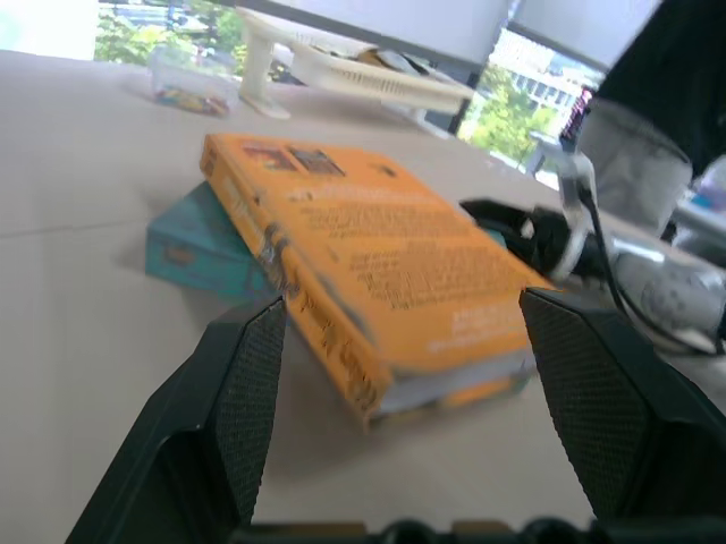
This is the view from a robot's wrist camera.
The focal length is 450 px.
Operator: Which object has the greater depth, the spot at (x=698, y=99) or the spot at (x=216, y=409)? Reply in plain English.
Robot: The spot at (x=698, y=99) is further away.
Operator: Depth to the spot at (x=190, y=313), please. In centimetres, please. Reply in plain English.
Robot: 22.5 centimetres, roughly.
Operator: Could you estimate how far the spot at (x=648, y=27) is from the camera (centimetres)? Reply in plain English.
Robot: About 97.4 centimetres.
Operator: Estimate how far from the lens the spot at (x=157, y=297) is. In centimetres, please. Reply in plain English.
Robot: I'd estimate 22.7 centimetres.
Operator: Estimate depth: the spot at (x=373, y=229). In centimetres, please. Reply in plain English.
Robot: 25.1 centimetres from the camera.
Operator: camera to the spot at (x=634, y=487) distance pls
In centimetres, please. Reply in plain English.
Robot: Estimated at 6.6 centimetres.
